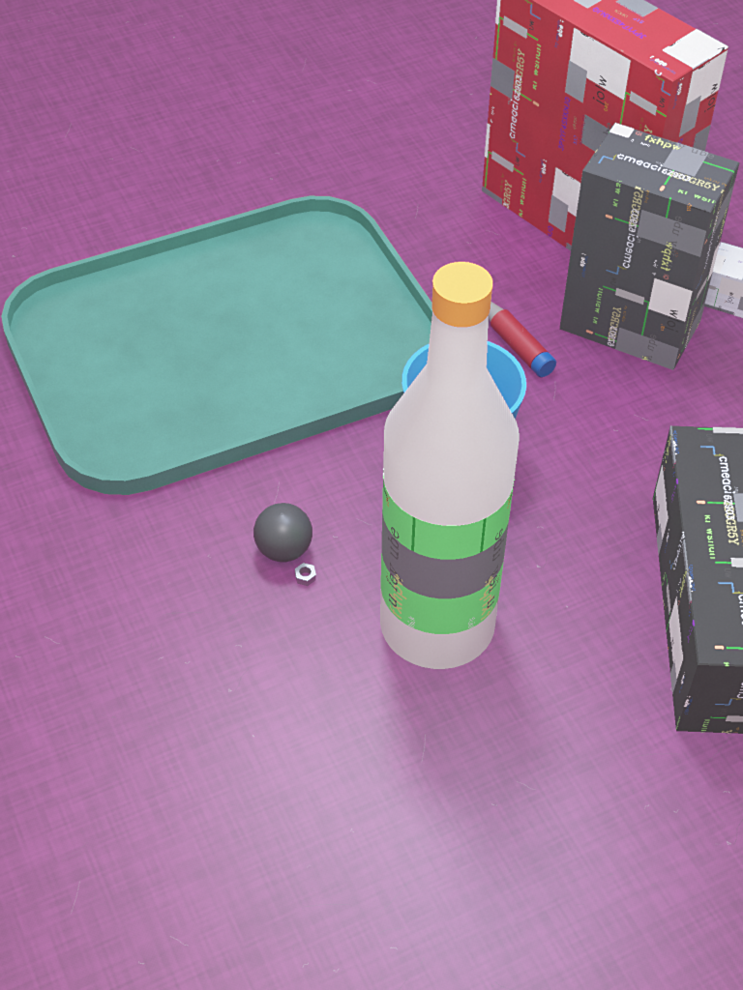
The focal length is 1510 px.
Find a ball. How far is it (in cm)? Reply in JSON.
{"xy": [282, 532], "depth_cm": 99.4}
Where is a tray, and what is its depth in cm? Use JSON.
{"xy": [216, 342], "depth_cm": 114.9}
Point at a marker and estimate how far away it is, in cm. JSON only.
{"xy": [521, 341], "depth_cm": 113.3}
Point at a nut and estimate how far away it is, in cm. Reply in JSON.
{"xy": [307, 569], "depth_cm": 101.5}
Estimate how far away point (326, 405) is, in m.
1.11
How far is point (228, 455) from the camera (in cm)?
107.0
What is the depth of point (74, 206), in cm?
125.2
